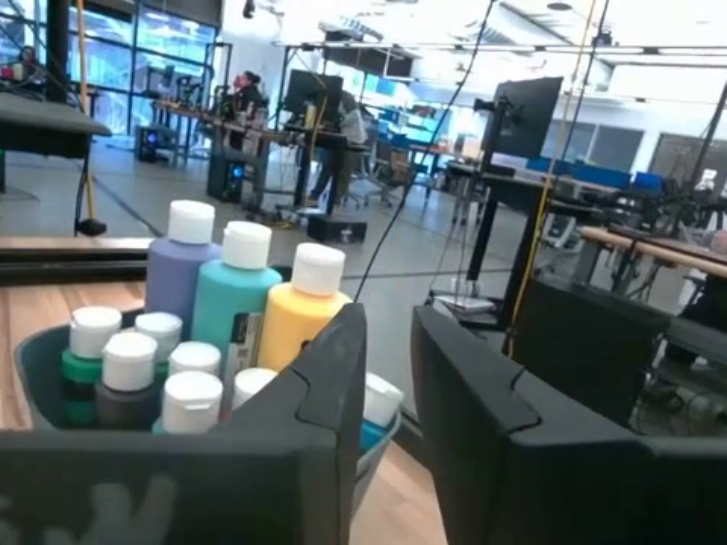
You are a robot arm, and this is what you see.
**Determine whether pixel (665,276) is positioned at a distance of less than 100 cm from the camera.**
No.

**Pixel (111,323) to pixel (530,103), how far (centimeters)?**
271.8 cm.

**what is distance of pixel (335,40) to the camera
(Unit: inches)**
214.6 in.

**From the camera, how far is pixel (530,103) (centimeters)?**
261.6 cm.

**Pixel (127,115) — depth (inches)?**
212.2 in.

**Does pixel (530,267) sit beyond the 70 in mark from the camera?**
Yes.

